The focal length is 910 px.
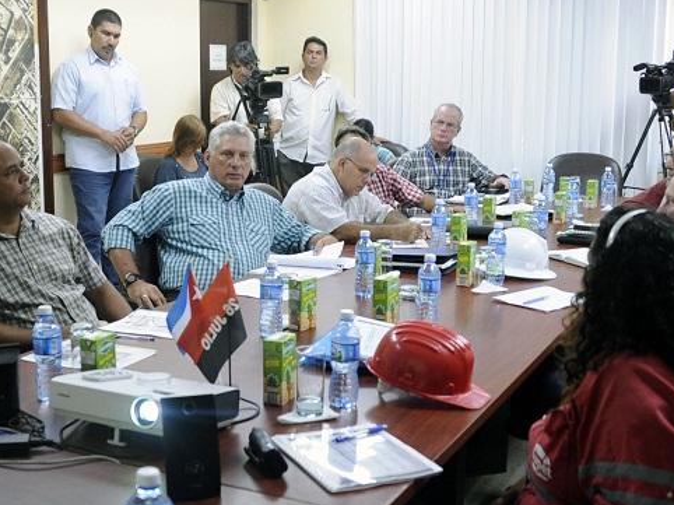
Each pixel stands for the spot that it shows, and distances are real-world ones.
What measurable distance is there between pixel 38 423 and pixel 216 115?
15.8ft

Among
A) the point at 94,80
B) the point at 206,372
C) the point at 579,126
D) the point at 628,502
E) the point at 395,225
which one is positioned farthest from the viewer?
the point at 579,126

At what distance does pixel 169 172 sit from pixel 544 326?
2741mm

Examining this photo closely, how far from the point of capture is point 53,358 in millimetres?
1988

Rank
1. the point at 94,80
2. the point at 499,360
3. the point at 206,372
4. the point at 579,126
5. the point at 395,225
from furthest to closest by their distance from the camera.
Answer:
the point at 579,126 > the point at 94,80 > the point at 395,225 > the point at 499,360 > the point at 206,372

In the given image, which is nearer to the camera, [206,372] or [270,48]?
[206,372]

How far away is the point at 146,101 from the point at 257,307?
3.68 metres

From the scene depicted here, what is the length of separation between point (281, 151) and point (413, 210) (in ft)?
7.81

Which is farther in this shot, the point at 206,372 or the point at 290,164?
the point at 290,164

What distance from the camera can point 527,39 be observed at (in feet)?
21.7

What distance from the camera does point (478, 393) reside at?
2.00 meters

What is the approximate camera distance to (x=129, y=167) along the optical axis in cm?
557

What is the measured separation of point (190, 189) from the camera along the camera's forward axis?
11.1ft

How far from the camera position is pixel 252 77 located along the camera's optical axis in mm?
6221

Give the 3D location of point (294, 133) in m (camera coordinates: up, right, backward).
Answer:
(0.90, -0.32, -6.95)

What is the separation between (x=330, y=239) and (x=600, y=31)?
3661 mm

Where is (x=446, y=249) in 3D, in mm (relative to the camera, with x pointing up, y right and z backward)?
(10, 408, -3392)

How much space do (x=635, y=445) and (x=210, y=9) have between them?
19.7ft

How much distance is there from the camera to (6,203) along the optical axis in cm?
274

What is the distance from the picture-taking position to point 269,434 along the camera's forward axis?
5.78 ft

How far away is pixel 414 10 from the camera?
6.90 meters

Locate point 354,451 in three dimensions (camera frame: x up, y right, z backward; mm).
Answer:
(-364, 32, -1683)

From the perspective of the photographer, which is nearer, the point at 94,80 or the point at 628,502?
the point at 628,502
